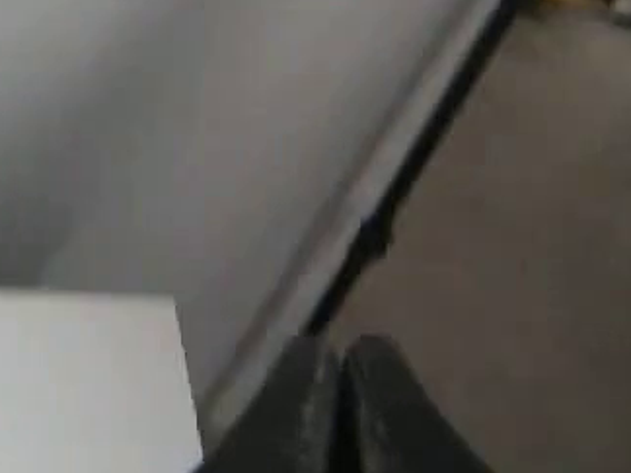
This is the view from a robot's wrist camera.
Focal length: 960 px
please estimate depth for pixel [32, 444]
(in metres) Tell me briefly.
Along the camera's viewing axis, pixel [32, 444] is 0.568 m out.

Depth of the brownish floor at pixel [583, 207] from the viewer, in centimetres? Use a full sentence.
In camera coordinates, the brownish floor at pixel [583, 207] has a depth of 265.2 cm.

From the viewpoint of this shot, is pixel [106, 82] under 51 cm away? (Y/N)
N

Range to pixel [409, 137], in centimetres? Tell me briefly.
The camera sees pixel [409, 137] at a depth of 92.9 cm.

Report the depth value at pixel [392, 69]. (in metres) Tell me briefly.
Pixel [392, 69] appears at a camera distance of 0.850 m.

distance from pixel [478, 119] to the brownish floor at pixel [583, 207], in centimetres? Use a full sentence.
A straight line from pixel [478, 119] to the brownish floor at pixel [583, 207] would be 39.0 cm long.

